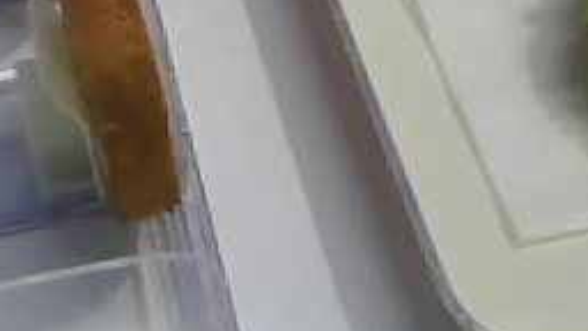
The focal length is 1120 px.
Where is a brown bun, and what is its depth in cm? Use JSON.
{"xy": [113, 58], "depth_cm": 26.3}
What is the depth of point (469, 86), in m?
0.36
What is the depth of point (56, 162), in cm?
32.7
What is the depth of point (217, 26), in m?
0.39
